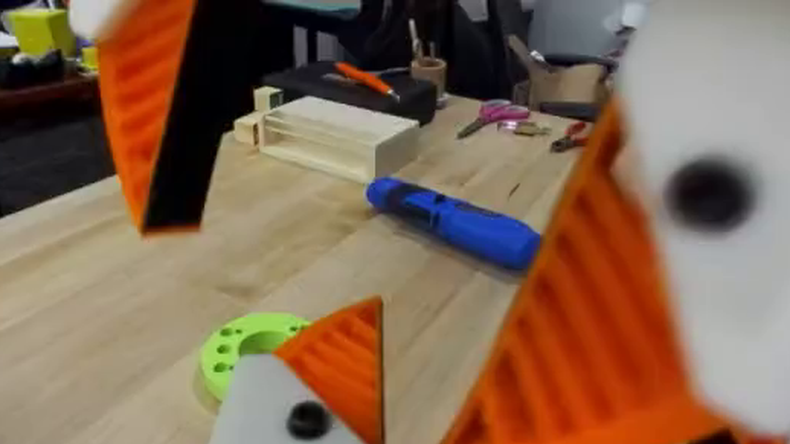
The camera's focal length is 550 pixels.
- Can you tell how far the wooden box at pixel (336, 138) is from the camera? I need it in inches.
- 27.3in
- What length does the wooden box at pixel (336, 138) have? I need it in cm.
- 23.7cm
